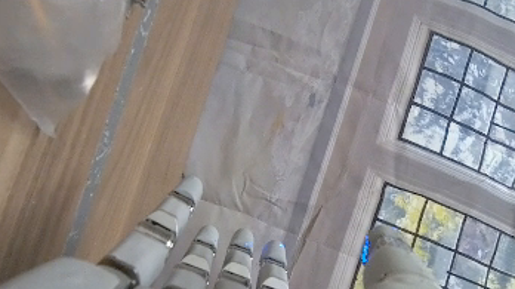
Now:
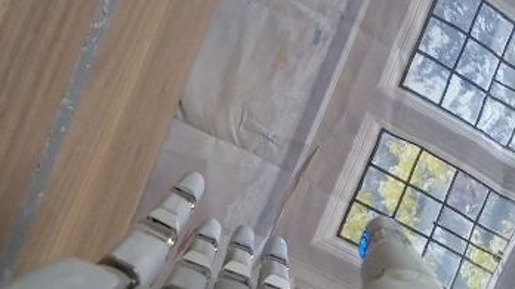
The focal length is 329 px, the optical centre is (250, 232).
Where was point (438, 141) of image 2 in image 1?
[443, 189]
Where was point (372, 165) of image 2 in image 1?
[378, 219]
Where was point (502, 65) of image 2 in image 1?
[499, 108]
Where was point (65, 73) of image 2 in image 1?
[70, 211]
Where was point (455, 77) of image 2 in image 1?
[453, 125]
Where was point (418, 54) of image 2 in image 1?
[413, 106]
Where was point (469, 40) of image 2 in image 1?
[464, 88]
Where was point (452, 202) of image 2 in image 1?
[463, 249]
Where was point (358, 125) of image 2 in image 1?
[361, 181]
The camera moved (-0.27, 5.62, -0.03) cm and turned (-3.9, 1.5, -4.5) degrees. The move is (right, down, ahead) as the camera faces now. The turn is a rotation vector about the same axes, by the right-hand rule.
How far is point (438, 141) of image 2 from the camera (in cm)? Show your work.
Same point in image 1: (443, 189)
Lens distortion: small, but non-square pixels can throw off triangulation
Estimated depth: about 50.0 cm
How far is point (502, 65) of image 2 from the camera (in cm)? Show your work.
Same point in image 1: (499, 108)
Lens distortion: small, but non-square pixels can throw off triangulation
Estimated depth: about 50.8 cm
